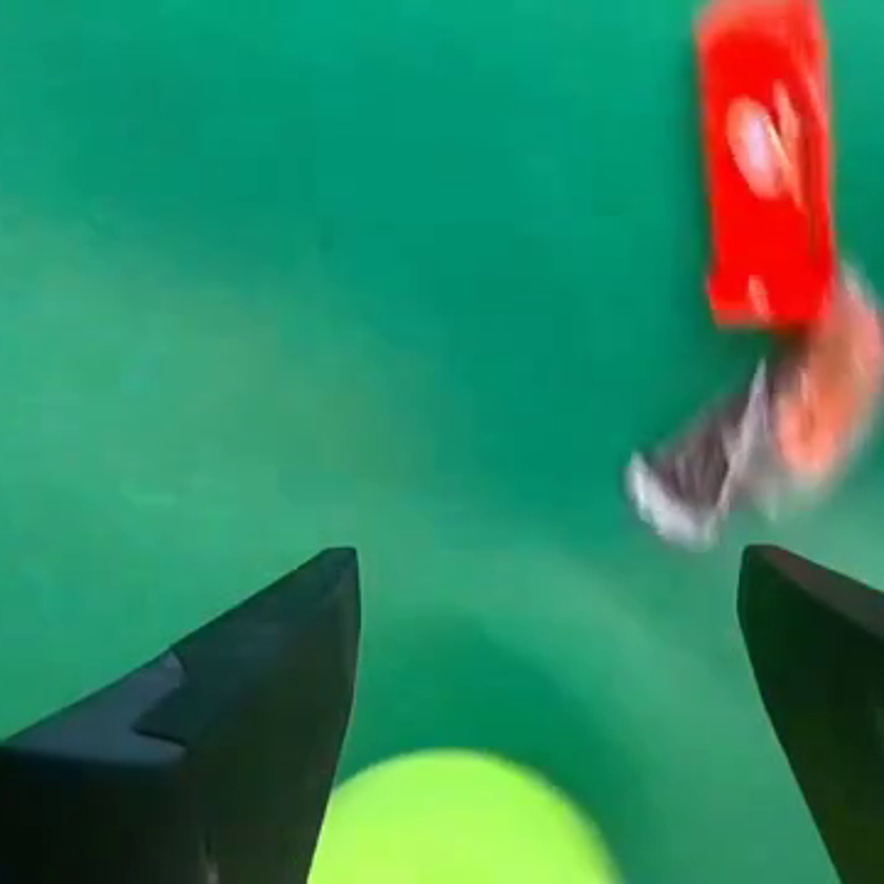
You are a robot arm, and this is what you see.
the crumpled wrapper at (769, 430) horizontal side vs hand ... right
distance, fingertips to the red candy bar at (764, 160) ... 0.163 m
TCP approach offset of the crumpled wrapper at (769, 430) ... 0.127 m
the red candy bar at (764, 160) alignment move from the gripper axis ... right 0.066 m, up 0.052 m
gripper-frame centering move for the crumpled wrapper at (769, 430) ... right 0.072 m, down 0.023 m
